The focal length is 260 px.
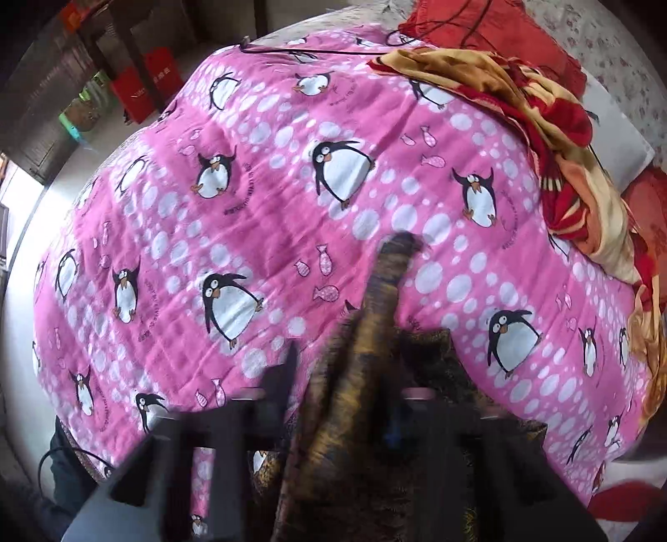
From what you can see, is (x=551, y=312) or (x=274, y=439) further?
(x=551, y=312)

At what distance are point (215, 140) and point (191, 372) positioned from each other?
211 millimetres

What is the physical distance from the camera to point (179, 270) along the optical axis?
186mm

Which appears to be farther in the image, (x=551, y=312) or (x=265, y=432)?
(x=551, y=312)

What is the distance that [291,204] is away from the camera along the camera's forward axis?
19.7 centimetres

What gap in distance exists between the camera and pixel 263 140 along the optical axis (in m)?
0.20

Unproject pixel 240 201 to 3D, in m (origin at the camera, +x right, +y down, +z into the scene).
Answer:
(-0.077, -0.065, 0.196)

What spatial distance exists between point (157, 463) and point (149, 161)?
0.26 metres

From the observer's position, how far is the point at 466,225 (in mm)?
167

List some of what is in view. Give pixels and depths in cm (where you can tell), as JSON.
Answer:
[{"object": "red-and-yellow blanket", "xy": [555, 138]}, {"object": "pink penguin-print quilt", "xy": [292, 200], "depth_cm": 19.6}]

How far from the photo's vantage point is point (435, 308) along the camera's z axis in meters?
0.18

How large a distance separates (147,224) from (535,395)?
1.226 ft

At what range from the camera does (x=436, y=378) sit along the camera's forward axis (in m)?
0.16

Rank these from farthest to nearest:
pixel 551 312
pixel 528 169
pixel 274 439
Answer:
pixel 528 169 > pixel 551 312 > pixel 274 439

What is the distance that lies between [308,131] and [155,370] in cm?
24.5

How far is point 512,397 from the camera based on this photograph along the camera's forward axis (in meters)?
0.16

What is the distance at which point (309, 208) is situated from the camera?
195mm

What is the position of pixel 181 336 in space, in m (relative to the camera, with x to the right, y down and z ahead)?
(-0.126, 0.047, 0.181)
